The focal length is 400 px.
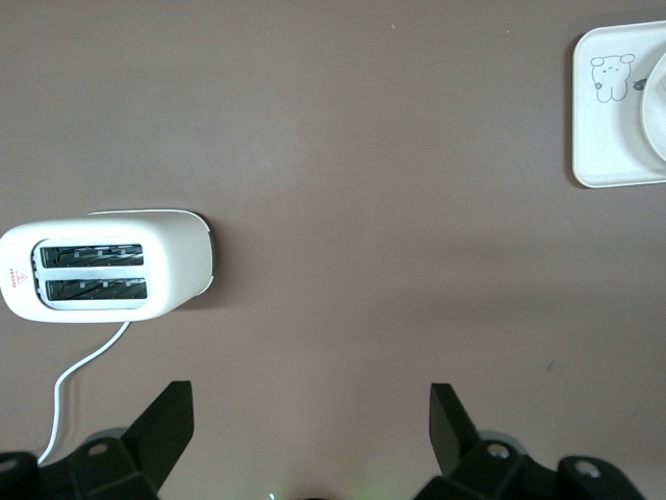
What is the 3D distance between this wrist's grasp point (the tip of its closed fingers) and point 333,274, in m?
0.468

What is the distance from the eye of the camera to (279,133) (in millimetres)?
601

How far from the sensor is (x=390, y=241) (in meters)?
0.621

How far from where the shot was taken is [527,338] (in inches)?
25.08

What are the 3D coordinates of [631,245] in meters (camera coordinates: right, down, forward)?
(0.450, -0.014, 0.610)

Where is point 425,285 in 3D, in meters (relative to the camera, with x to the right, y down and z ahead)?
(0.138, 0.049, 0.629)

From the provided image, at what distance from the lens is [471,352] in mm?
643

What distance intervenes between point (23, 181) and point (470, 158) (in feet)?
2.263

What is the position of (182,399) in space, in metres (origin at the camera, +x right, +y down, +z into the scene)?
(-0.054, 0.051, 0.142)

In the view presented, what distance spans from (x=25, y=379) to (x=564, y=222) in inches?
35.81

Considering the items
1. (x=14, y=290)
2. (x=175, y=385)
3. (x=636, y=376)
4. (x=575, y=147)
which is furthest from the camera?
(x=636, y=376)

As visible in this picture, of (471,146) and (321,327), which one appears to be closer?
(471,146)

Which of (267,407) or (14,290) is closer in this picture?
(14,290)

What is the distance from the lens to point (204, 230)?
1.968 ft

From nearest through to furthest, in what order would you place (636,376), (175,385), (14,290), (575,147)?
(175,385) → (14,290) → (575,147) → (636,376)

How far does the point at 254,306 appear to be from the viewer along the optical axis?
2.108 feet

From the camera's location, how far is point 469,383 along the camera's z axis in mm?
651

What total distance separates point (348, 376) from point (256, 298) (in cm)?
19.5

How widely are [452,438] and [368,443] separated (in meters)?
0.610

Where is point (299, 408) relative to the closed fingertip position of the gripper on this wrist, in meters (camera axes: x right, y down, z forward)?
(-0.051, 0.193, 0.501)

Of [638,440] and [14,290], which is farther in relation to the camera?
[638,440]

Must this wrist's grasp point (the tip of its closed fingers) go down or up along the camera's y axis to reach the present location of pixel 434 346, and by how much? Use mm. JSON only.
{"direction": "down", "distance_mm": 84}

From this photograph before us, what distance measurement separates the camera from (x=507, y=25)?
570 millimetres

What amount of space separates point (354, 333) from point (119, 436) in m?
0.544

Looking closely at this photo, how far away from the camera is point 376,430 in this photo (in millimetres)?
667

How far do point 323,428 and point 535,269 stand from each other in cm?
42.7

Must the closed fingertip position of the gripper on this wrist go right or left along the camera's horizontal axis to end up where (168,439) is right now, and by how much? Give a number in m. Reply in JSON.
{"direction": "left", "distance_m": 0.044}
